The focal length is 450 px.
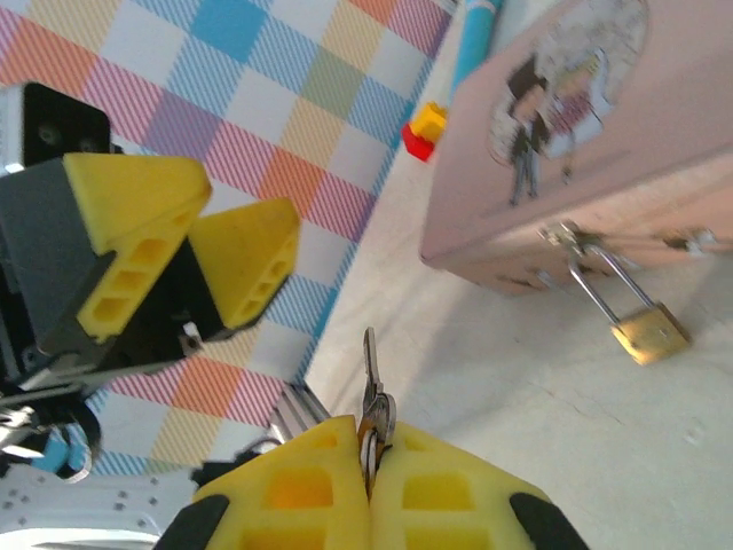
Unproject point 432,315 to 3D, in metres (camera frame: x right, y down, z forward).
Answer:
(0.072, 0.039, 0.457)

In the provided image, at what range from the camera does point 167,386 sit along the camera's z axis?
68.7 centimetres

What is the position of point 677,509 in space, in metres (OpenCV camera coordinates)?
(0.155, 0.114, 0.218)

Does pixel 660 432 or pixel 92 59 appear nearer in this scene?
pixel 660 432

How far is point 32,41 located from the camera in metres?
0.571

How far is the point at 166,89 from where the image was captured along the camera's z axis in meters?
0.634

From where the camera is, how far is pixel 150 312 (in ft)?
0.647

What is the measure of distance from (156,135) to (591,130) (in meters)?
0.587

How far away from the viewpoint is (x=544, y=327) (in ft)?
1.079

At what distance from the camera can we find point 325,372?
0.632 meters

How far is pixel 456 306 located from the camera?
42.8 centimetres

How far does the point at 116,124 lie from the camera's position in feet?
2.021

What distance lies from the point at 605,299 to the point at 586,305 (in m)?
0.014

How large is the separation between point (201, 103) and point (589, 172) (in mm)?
584

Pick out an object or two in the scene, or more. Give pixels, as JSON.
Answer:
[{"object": "key", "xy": [369, 394]}]

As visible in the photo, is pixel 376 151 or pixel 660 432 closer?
pixel 660 432

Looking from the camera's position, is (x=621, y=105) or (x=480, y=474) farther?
(x=621, y=105)

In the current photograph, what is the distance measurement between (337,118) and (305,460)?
720mm
